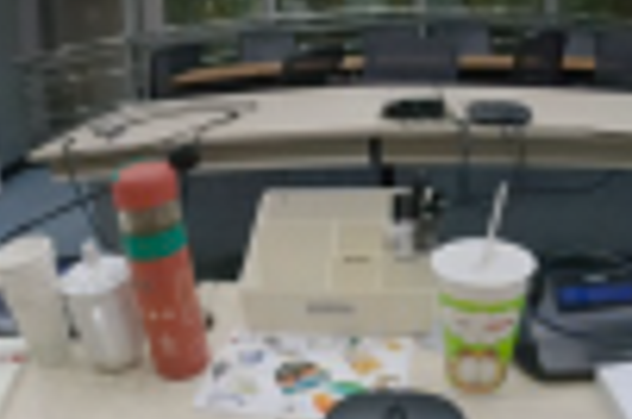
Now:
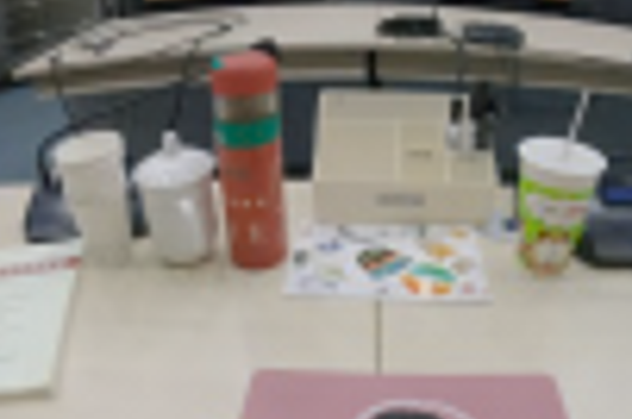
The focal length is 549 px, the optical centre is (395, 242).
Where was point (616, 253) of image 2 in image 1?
[566, 364]
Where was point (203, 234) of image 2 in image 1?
[124, 342]
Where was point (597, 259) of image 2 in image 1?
[542, 372]
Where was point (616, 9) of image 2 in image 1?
out of view
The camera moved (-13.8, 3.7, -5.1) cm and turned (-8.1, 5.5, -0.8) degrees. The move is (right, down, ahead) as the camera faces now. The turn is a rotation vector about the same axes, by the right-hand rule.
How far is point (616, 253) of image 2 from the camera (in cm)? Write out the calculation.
Same point in image 1: (566, 364)
Lens distortion: too large to triangulate
Depth ≈ 60.0 cm
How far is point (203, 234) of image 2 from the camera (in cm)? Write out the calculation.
Same point in image 1: (124, 342)
Lens distortion: too large to triangulate
Depth ≈ 56.4 cm
